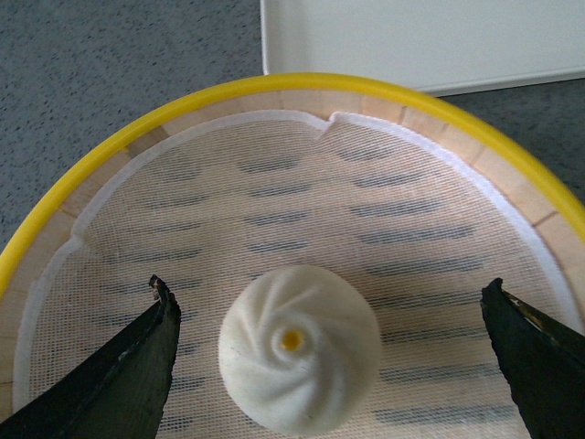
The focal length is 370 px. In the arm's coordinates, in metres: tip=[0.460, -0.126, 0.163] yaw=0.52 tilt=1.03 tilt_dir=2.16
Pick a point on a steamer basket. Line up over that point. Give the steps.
Steamer basket: at (423, 293)
Spot straight below the gripper: (324, 317)
Gap right in the picture ≈ 0.040 m
Gap up in the picture ≈ 0.017 m
Picture right, in the arm's axes = (cos(yaw), sin(yaw)) = (cos(0.52), sin(0.52)) = (0.868, 0.497)
Picture up, in the arm's axes = (-sin(yaw), cos(yaw)) = (-0.497, 0.868)
Move = gap right × picture right + gap up × picture up = 0.040 × (0.868, 0.497) + 0.017 × (-0.497, 0.868) = (0.026, 0.035) m
Target = tip + move = (0.460, -0.126) + (0.026, 0.035) = (0.486, -0.091) m
Length of the move = √(0.026² + 0.035²) = 0.044 m
Lined up before the move (within 0.02 m)? 0.044 ≥ 0.02, so no
